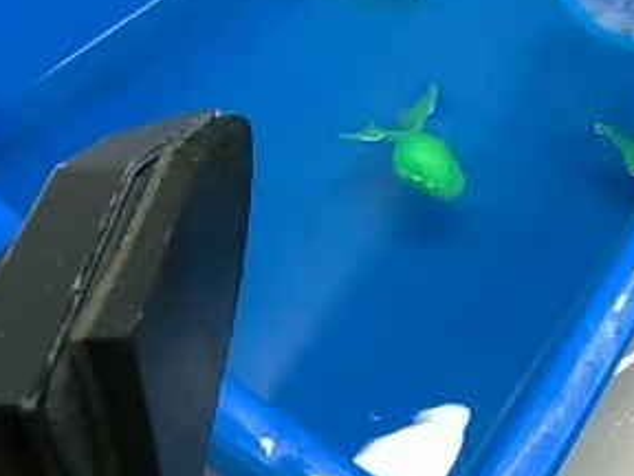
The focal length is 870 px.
the point at 388,272 distance from lens (centimeters):
21.4
the point at 252,466 distance from lens (centimeters):
13.3
the point at 384,89 distance from lens (centimeters):
25.1
the point at 245,181 distance from lens (centimeters):
9.7
the point at 481,131 distance from lens (centimeters):
23.8
the point at 227,291 distance from lens (centimeters):
8.4
